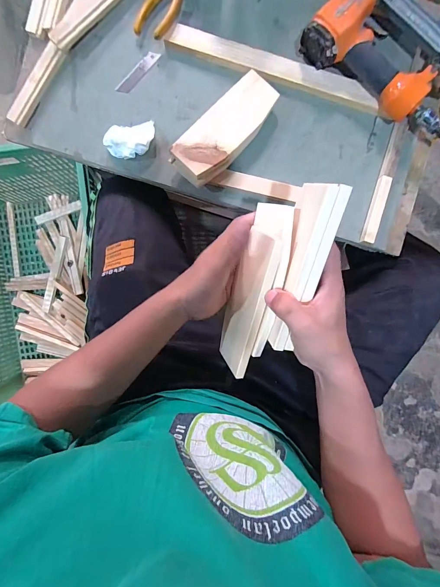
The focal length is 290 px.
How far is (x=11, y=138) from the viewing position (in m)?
0.469

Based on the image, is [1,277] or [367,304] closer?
[367,304]

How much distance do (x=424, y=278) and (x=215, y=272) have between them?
14.12 inches

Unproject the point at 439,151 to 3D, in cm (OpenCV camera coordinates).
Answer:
(72.5, -46.9, 97.0)

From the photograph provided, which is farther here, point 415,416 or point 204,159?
point 415,416

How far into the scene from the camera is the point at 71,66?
1.492ft

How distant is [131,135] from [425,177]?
98.4 centimetres

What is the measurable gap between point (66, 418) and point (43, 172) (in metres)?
0.670

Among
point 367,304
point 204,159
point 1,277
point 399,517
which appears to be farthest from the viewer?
point 1,277

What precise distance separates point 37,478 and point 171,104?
1.671 ft

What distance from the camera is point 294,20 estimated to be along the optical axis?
46.9cm

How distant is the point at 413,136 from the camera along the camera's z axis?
0.482m

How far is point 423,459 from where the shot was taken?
0.977 meters

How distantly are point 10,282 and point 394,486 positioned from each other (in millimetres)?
1042

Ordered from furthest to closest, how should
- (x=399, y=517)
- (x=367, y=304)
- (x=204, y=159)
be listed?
(x=367, y=304)
(x=204, y=159)
(x=399, y=517)

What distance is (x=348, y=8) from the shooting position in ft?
1.355

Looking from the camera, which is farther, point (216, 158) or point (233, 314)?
point (216, 158)

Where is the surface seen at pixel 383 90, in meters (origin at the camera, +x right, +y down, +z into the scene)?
(0.243, -0.302, 0.437)

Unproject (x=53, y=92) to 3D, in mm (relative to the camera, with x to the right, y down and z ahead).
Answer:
(-259, -313, 458)

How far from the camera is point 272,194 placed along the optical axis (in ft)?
1.512

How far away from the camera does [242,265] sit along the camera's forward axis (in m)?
0.368

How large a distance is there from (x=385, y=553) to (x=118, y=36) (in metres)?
0.760

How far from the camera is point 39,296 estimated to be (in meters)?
0.881
